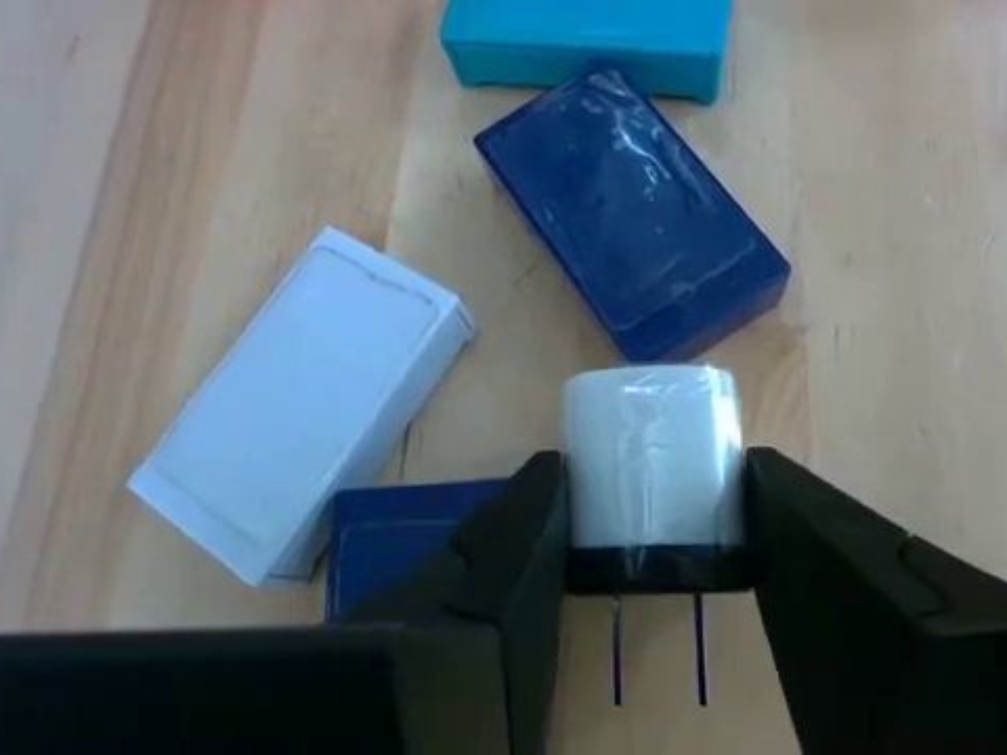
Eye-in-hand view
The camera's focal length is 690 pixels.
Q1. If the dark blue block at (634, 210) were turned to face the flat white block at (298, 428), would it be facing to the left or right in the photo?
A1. left

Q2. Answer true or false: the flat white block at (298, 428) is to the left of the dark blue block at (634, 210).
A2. true

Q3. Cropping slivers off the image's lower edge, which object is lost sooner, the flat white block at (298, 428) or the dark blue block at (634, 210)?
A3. the flat white block

